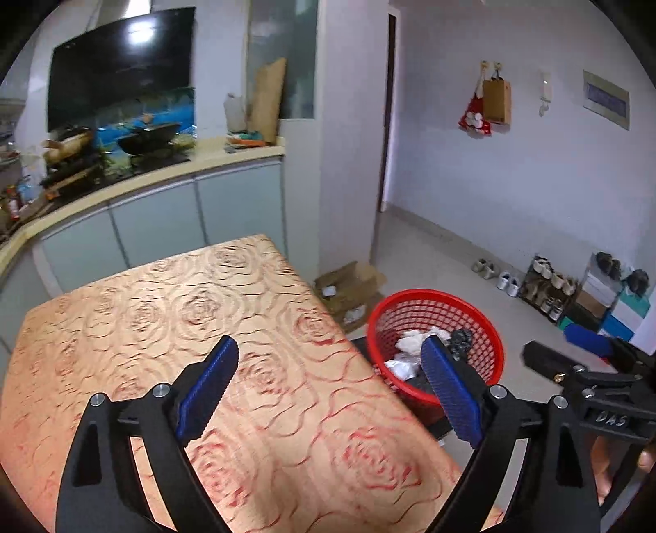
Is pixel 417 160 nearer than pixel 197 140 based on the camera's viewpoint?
No

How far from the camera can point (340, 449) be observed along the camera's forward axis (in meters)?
0.190

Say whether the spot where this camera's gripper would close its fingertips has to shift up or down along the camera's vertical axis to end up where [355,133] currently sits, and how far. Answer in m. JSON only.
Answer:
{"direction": "up", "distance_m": 0.552}

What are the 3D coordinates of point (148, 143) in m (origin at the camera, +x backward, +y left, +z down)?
(-0.754, 0.747, -0.538)

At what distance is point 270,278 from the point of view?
0.397 metres

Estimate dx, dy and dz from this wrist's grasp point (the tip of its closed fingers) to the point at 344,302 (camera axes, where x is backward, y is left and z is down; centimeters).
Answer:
(-92.4, -7.0, 8.9)

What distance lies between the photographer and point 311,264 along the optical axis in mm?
1109

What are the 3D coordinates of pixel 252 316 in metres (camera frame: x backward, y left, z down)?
(-0.327, 0.101, 0.058)

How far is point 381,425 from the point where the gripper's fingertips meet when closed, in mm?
149

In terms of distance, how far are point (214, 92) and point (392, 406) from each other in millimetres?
1587

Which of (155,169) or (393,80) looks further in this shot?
(393,80)

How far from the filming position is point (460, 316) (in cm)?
37.6

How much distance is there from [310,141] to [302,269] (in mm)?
595

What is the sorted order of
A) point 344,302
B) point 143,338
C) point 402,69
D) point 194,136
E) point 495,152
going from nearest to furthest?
point 143,338
point 344,302
point 194,136
point 495,152
point 402,69

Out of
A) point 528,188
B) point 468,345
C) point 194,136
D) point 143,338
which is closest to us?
point 143,338

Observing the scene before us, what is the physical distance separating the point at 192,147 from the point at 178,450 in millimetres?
1474

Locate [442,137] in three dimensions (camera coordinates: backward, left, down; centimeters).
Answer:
(-167.1, -92.1, -108.9)

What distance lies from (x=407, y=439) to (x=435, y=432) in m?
0.236

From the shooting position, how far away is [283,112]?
2.943 ft

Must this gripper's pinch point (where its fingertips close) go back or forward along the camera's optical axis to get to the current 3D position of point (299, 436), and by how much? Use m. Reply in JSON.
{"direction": "forward", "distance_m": 0.070}

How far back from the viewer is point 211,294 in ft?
1.177

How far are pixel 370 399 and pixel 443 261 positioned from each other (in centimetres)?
172.3

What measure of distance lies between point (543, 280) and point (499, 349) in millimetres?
1496

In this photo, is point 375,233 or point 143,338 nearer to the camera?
point 143,338

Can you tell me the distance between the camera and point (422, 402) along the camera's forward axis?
24.1cm

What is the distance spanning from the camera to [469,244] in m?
1.832

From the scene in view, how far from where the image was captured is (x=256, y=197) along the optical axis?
1025 mm
